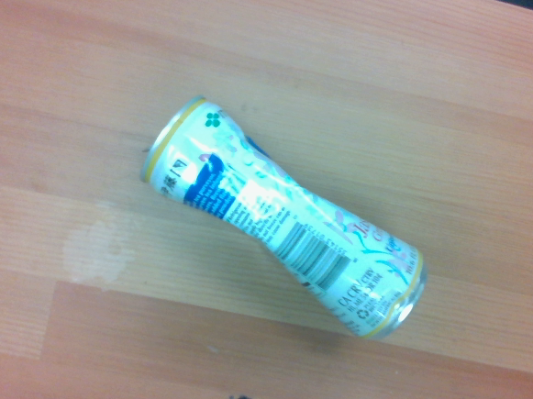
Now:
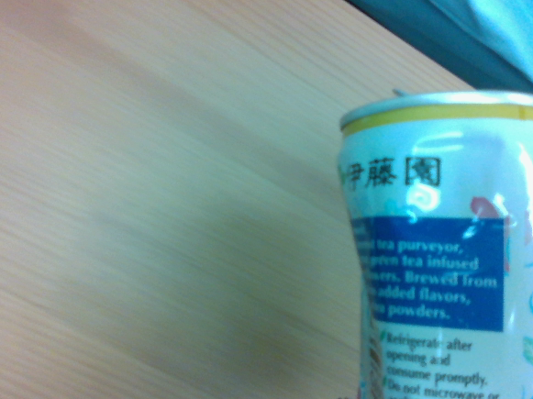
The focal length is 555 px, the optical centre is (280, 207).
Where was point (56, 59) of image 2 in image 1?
out of view
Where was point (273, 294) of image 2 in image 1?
[120, 122]
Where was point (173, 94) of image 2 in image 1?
[4, 8]
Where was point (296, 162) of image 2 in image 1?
[106, 27]
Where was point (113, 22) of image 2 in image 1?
out of view
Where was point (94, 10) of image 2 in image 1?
out of view
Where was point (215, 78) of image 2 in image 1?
out of view
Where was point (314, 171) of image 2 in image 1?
[120, 30]
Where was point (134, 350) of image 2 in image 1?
[37, 184]
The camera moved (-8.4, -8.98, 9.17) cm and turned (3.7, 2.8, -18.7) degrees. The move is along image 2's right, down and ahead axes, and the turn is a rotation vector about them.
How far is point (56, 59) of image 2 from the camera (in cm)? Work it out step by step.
Match in image 1: out of view, so can't triangulate
Depth ≈ 20.5 cm
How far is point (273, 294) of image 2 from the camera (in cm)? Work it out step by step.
Match in image 1: (120, 122)
Lens distortion: small
With the camera's turn undone = (120, 122) rotated by (-3.7, -2.8, 18.7) degrees = (123, 106)
Parallax in y = 106 - 294 = -188 px
Pixels from centre = 106 - 207 = -101 px
Depth = (focal length · move down - pixels from centre · move ahead) / parallax = (555 · (-8.98) - (-101) · 9.17) / (-188) = (-4983.9 - (-926.17)) / (-188) = -4057.73 / (-188) = 21.6 cm
